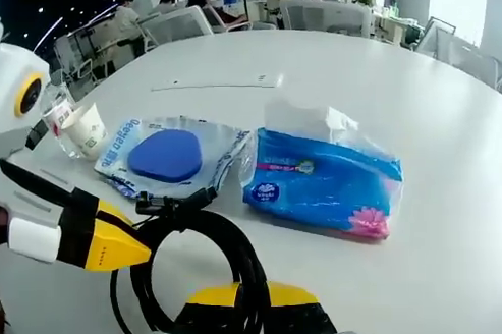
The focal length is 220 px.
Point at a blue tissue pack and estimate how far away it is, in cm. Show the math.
Pixel: (328, 185)
Edges: (314, 225), (333, 143)
Span in the image = sqrt((333 - 314)^2 + (225 - 143)^2) = 84 px
True span: about 7.1 cm
Depth = focal length * true span / span in the image = 220 * 7.1 / 84 = 18.6 cm
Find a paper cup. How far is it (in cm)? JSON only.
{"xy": [84, 127], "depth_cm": 25.2}
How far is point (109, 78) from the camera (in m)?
0.675
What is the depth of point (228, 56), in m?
0.526
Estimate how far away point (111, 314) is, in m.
0.151
